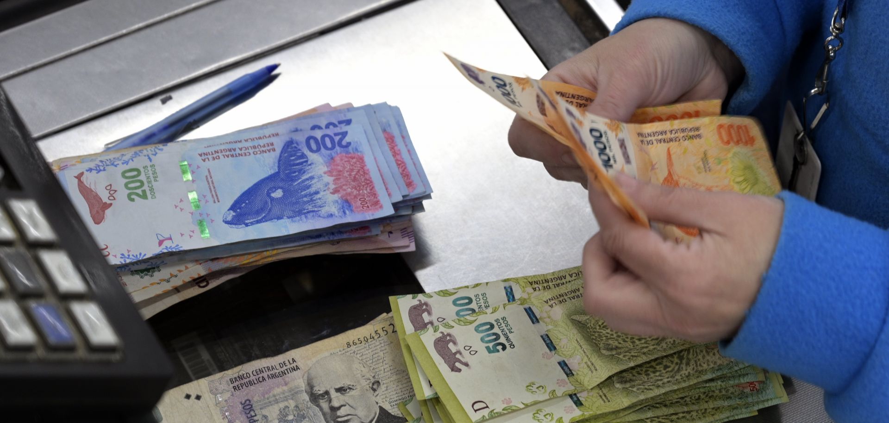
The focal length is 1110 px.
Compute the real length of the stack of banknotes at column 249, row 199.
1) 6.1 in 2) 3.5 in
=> 1)
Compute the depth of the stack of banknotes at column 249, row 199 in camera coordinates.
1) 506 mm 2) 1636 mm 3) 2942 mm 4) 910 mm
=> 1)
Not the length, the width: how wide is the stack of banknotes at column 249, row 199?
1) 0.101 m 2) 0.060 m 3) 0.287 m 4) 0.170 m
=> 2)
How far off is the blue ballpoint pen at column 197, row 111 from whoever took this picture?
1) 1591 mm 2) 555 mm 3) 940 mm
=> 2)
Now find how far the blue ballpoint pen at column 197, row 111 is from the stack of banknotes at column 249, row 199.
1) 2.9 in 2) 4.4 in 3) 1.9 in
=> 1)
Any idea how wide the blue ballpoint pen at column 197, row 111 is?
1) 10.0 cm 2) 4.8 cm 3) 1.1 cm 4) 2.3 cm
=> 3)
